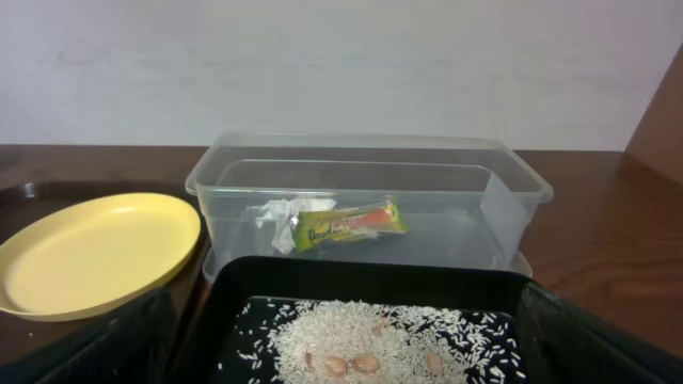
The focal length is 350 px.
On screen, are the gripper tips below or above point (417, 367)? In the image, the gripper tips are above point (417, 367).
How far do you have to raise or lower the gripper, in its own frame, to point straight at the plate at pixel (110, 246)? Shift 137 mm down.
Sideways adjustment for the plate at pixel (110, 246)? Should be 246 mm left.
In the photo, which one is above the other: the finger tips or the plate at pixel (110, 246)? The plate at pixel (110, 246) appears above the finger tips in the photo.
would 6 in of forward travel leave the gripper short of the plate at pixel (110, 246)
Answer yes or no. yes
